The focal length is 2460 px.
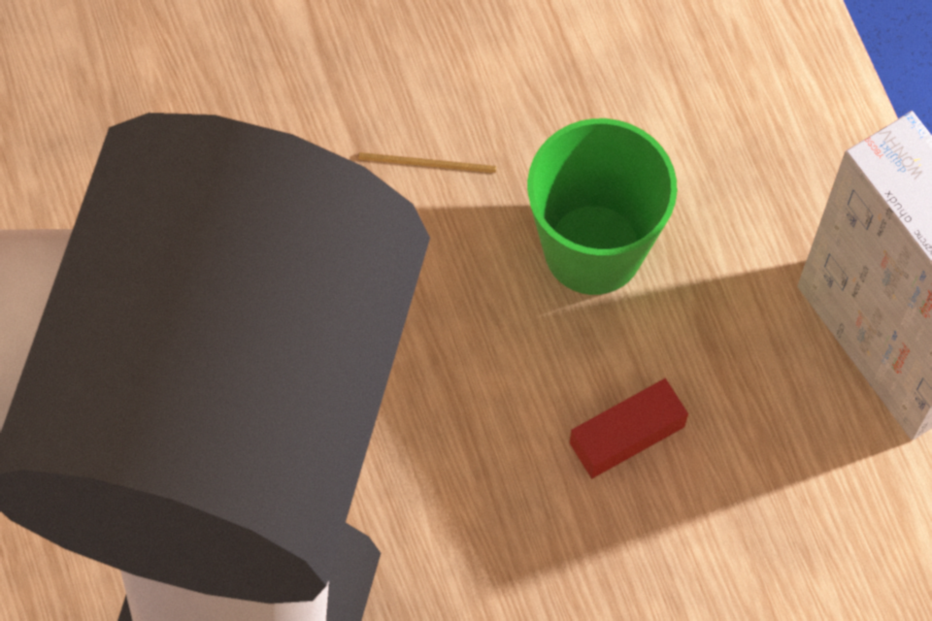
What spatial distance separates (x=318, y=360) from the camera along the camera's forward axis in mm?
631

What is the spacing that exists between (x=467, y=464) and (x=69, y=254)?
1.828ft

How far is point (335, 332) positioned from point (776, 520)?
583 millimetres

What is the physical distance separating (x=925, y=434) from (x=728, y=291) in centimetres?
12.0

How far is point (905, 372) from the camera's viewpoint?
1.154m

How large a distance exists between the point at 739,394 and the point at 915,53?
82.8cm

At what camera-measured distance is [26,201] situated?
1.240m

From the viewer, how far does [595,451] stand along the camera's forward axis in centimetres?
117.2

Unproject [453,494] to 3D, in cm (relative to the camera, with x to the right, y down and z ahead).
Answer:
(-0.6, 8.9, 118.6)

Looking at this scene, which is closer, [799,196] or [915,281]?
[915,281]

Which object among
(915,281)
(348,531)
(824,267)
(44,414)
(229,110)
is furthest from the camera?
(229,110)

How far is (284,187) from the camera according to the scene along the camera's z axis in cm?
63.5

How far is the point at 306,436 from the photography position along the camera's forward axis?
0.627 meters

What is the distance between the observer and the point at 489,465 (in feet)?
3.908

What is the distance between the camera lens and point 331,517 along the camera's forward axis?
25.16 inches

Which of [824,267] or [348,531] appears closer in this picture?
[348,531]

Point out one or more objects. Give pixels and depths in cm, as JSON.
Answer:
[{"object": "cup", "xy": [600, 202], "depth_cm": 123.3}]

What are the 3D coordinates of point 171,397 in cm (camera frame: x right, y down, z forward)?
(-7.4, 2.2, 61.3)
